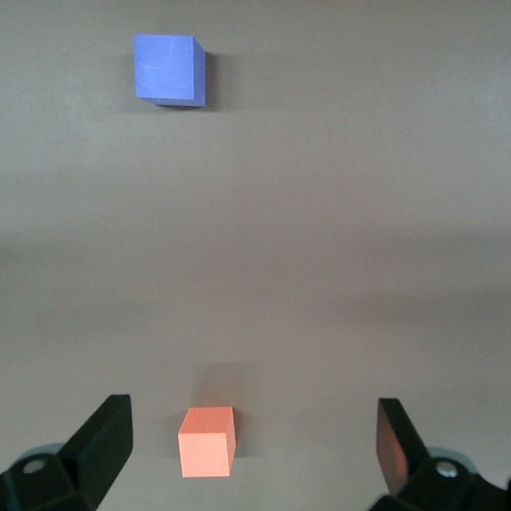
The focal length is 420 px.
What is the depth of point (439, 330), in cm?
53.9
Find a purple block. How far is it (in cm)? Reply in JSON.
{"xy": [166, 68], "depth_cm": 41.4}
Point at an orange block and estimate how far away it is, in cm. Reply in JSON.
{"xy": [205, 440], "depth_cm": 51.5}
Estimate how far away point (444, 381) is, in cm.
55.5
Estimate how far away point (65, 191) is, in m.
0.500
